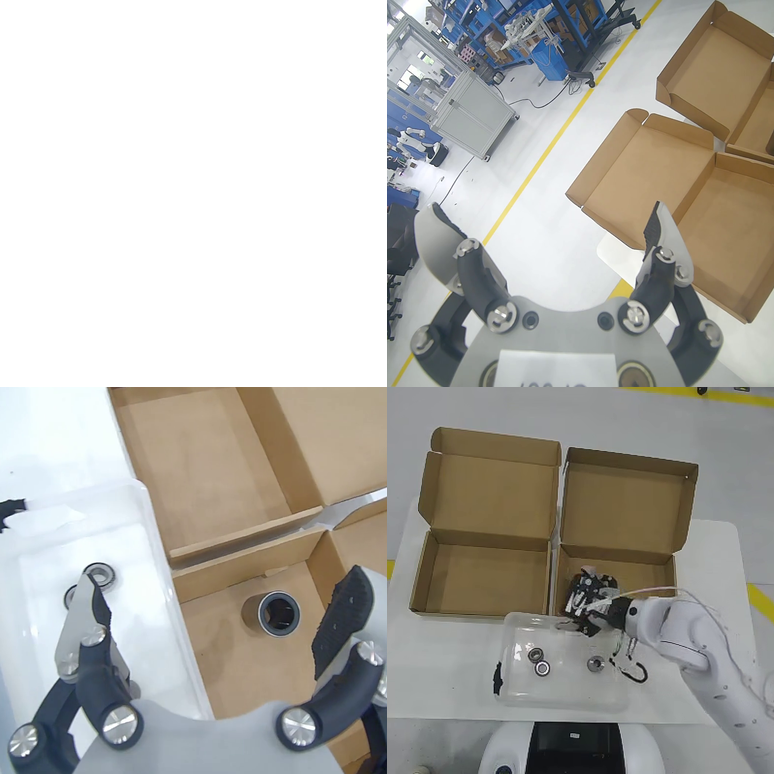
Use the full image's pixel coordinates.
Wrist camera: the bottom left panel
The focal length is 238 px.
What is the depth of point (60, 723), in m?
0.073
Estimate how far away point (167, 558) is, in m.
0.261
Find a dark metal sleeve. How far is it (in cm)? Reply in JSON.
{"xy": [277, 615], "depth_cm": 29.2}
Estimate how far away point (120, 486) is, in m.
0.240
